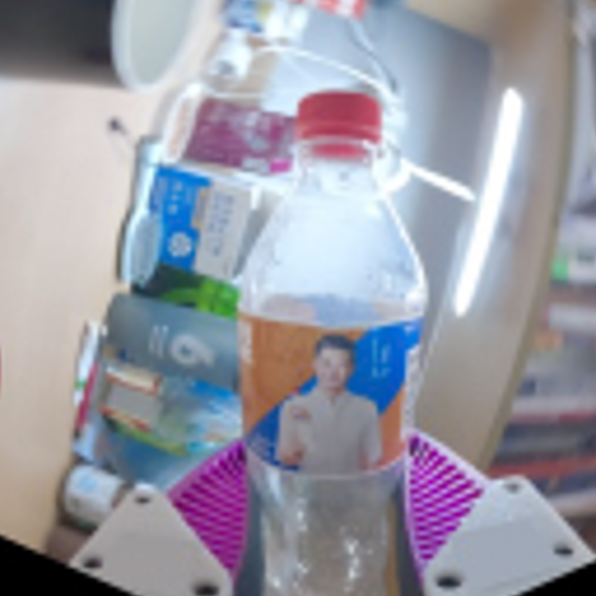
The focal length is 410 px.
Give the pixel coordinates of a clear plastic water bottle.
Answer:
(337,379)

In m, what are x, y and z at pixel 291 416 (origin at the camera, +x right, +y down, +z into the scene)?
(-0.002, 0.030, 0.098)

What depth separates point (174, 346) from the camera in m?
0.466

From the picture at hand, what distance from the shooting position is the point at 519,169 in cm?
47.5

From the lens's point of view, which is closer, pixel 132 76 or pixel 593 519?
pixel 132 76

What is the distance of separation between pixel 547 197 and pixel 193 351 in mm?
455

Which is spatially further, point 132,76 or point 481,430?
point 481,430

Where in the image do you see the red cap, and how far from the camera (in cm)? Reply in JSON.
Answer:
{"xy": [342, 118], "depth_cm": 9.8}

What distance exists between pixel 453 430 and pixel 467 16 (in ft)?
2.296

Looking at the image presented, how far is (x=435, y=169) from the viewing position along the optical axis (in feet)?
2.471

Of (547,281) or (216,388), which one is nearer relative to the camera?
(547,281)

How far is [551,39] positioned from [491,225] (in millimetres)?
304

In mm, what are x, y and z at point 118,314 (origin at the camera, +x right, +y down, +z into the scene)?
(-220, 23, 466)

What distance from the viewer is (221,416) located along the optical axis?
50.3 cm

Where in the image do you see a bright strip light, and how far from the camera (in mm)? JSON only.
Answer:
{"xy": [495, 202], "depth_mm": 481}

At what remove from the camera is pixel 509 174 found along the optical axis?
47.4cm

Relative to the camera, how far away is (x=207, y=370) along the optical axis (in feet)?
1.553

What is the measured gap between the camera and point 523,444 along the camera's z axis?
476 mm

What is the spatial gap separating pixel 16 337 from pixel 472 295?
55.0cm

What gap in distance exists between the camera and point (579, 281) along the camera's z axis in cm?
45.5
